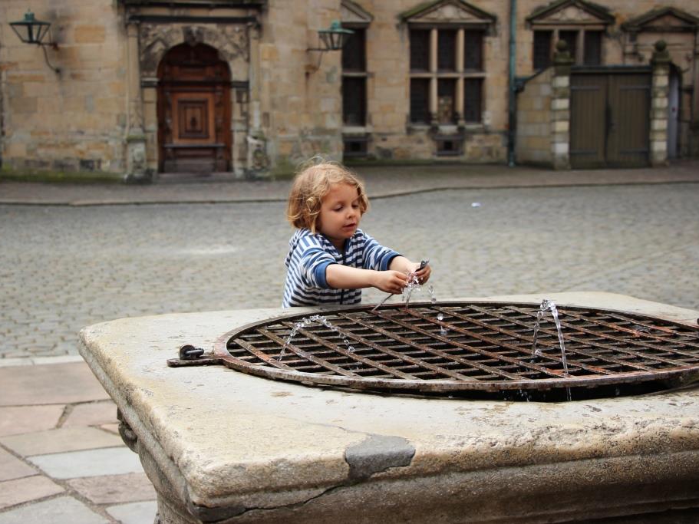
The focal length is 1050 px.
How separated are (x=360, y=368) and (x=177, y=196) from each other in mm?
15471

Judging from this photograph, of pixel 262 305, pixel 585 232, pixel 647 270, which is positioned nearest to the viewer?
pixel 262 305

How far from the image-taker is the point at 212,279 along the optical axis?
9469 millimetres

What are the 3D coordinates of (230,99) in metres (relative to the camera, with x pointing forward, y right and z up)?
(21.52, -2.45, 3.35)

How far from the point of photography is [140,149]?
821 inches

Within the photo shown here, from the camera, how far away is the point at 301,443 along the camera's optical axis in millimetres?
2381

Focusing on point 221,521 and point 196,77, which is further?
point 196,77

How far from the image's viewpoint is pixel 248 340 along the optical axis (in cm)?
360

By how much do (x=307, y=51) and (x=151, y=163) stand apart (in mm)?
4053

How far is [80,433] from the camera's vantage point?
15.6ft

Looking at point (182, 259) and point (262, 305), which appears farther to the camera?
point (182, 259)

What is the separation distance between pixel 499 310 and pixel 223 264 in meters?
6.56

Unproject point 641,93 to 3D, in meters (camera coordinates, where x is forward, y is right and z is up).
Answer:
(24.15, 6.76, 3.90)

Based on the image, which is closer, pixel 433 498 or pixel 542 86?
pixel 433 498

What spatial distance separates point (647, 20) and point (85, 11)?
15.0m

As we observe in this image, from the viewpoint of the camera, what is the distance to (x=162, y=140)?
71.0ft

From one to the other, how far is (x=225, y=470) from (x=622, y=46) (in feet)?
90.5

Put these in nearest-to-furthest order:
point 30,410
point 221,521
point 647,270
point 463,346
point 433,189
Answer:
point 221,521, point 463,346, point 30,410, point 647,270, point 433,189

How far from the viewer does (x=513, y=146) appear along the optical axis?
1055 inches

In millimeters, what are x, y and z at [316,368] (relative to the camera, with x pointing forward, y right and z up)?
(3100, -98, -316)

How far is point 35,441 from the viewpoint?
4594mm

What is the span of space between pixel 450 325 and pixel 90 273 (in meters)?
6.75

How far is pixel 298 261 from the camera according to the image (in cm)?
428
